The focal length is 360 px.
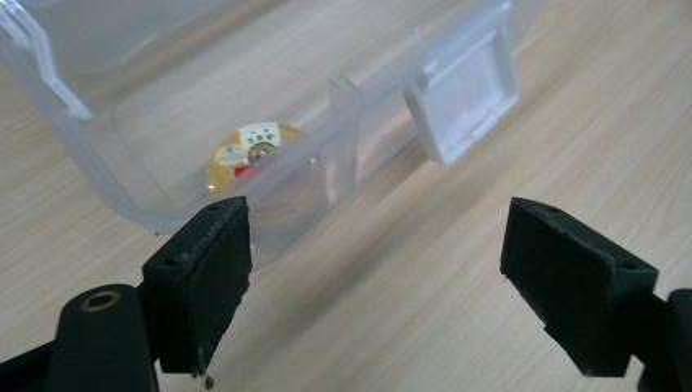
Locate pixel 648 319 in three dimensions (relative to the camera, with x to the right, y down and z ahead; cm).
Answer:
(5.6, 2.3, 6.6)

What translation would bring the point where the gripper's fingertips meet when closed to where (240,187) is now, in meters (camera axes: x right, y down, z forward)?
(-0.071, -0.013, 0.095)

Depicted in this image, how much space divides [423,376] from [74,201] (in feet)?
0.816

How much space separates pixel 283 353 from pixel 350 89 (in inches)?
7.39

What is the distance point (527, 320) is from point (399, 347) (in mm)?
79

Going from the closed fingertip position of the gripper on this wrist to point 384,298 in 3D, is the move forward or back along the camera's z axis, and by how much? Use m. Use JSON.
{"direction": "forward", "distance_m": 0.100}

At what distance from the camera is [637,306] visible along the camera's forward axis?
6.6 cm

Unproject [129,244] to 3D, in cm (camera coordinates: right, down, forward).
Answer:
(-13.8, 3.0, 22.5)

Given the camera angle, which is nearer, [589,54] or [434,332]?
[434,332]

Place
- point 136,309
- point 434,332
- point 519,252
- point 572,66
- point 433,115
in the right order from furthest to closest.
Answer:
point 572,66 > point 434,332 > point 433,115 > point 519,252 > point 136,309

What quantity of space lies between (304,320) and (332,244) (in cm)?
4.9

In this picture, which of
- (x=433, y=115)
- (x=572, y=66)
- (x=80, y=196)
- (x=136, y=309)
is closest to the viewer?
(x=136, y=309)

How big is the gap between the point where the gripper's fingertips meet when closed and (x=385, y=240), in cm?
11.7

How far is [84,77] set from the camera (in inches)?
10.85

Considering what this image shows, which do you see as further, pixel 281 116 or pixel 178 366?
pixel 281 116

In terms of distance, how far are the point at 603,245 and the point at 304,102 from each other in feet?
0.749

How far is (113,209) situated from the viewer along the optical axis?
23.0 cm

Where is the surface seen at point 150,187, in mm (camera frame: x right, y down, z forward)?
(-133, -6, 240)

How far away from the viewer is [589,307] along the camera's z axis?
7.1cm

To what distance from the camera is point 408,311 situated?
8.31 inches

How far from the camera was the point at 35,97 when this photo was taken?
0.267m

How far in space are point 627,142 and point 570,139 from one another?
4.2cm

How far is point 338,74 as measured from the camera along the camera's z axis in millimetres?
279

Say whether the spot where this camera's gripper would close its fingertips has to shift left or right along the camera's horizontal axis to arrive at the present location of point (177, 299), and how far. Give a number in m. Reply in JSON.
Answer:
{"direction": "left", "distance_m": 0.041}

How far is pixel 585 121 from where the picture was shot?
264 mm

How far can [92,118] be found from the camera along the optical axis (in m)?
0.261

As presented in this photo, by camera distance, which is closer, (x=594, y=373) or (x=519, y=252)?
(x=594, y=373)
